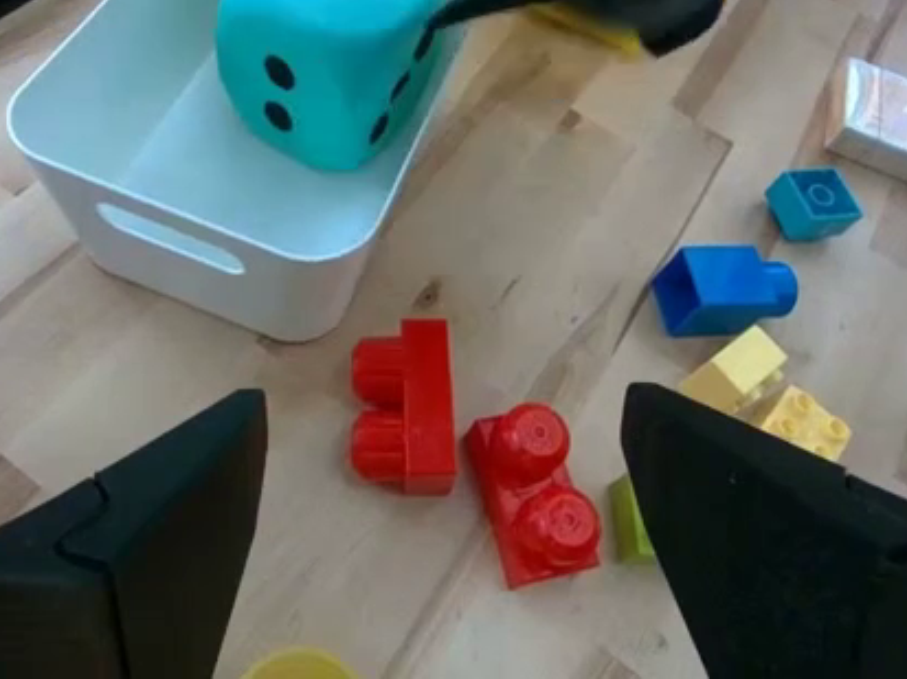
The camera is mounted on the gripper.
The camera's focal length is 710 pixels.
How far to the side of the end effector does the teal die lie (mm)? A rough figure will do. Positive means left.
+33

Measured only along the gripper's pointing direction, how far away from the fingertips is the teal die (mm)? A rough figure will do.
208

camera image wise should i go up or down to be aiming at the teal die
up

